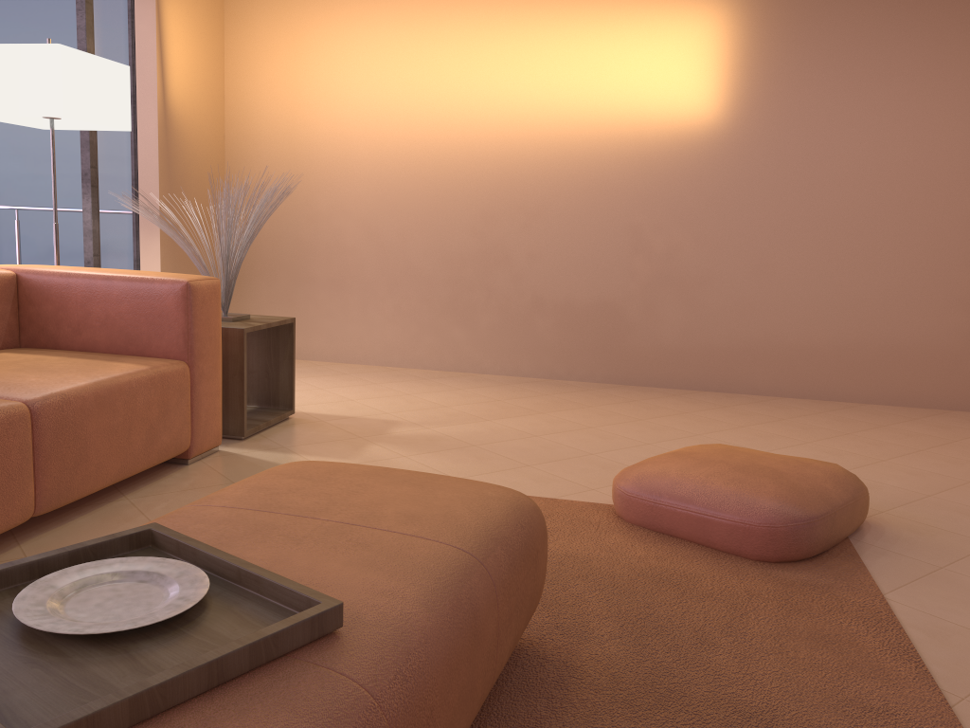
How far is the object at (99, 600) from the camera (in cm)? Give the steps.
Opposite edges: (13, 611), (209, 578)
Physical span ≈ 26.4 cm
Span in the image = √((209 - 13)² + (611 - 578)²) = 199 px
Focal length ≈ 840 px
Depth = focal length · physical span / span in the image = 840 · 26.4 / 199 = 111.4 cm
